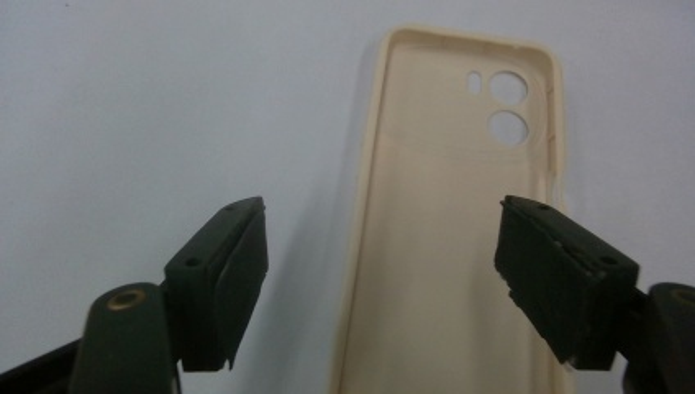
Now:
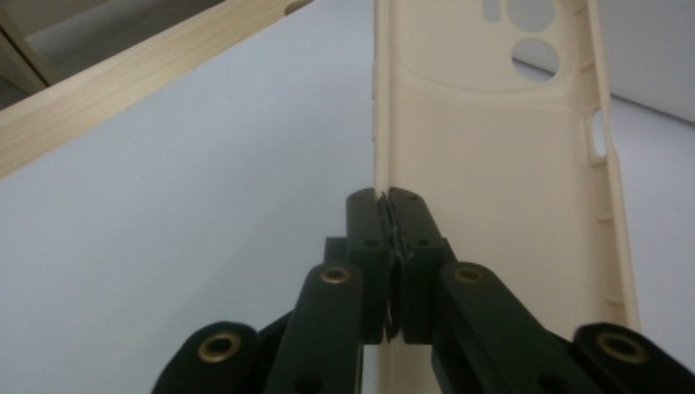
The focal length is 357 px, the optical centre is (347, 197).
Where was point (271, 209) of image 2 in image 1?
[169, 168]
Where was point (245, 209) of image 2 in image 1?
[131, 175]
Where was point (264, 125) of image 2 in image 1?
[130, 41]
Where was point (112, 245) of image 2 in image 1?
out of view
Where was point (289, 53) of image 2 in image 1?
out of view
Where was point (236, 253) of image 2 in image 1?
[135, 242]
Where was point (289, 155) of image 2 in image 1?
[177, 82]
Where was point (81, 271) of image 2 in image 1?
out of view
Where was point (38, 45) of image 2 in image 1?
out of view
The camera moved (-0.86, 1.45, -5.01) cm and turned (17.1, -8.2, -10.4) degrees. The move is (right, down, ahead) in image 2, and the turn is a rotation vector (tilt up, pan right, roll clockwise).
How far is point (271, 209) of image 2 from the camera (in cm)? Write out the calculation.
Match in image 1: (169, 168)
Lens distortion: small
Corrected for the turn = (169, 168) rotated by (-17.1, 8.2, 10.4) degrees = (226, 248)
Parallax in x = 226 − 271 = -45 px
Pixels from centre = 226 − 347 = -121 px
Depth = (focal length × move right − pixels from centre × move ahead) / parallax = (357 × (-0.86) − (-121) × (-5.01)) / (-45) = (-307.02 − 606.21) / (-45) = -913.23 / (-45) = 20.3 cm
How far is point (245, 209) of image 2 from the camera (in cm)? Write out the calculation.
Match in image 1: (131, 175)
Lens distortion: small
Corrected for the turn = (131, 175) rotated by (-17.1, 8.2, 10.4) degrees = (191, 248)
Parallax in x = 191 − 245 = -54 px
Pixels from centre = 191 − 347 = -156 px
Depth = (focal length × move right − pixels from centre × move ahead) / parallax = (357 × (-0.86) − (-156) × (-5.01)) / (-54) = (-307.02 − 781.56) / (-54) = -1088.58 / (-54) = 20.2 cm
